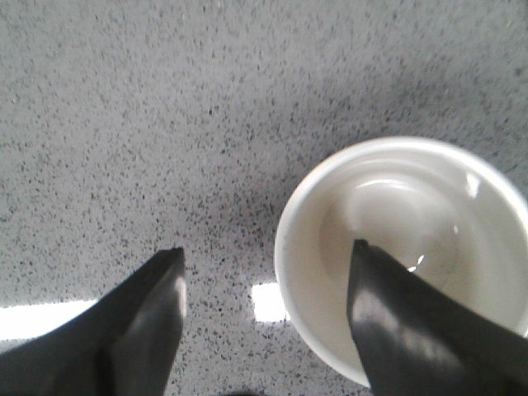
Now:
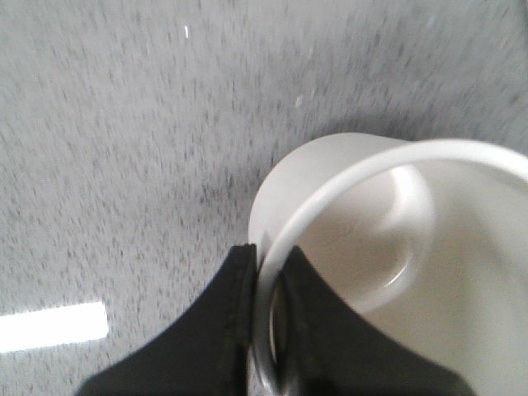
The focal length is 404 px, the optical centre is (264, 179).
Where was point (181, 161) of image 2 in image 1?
[207, 110]
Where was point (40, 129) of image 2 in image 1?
[78, 76]
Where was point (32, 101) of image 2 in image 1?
[72, 50]
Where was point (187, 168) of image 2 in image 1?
[213, 118]
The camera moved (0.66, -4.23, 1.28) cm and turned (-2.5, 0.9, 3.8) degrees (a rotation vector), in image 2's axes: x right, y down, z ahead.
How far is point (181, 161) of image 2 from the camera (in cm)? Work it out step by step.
Match in image 1: (207, 110)
Lens distortion: small
Without the rotation = (207, 110) rotated by (2.5, -0.9, -3.8) degrees = (195, 96)
Shift in y = 96 − 161 = -65 px
Pixels from centre = 96 − 179 = -83 px
Depth = (focal length × move down − pixels from centre × move ahead) ÷ shift = (404 × (-4.23) − (-83) × 1.28) ÷ (-65) = (-1708.92 − (-106.24)) ÷ (-65) = -1602.68 ÷ (-65) = 24.7 cm
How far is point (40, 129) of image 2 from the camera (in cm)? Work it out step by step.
Match in image 1: (78, 76)
Lens distortion: small
Without the rotation = (78, 76) rotated by (2.5, -0.9, -3.8) degrees = (61, 69)
Shift in y = 69 − 129 = -60 px
Pixels from centre = 69 − 179 = -110 px
Depth = (focal length × move down − pixels from centre × move ahead) ÷ shift = (404 × (-4.23) − (-110) × 1.28) ÷ (-60) = (-1708.92 − (-140.8)) ÷ (-60) = -1568.12 ÷ (-60) = 26.1 cm
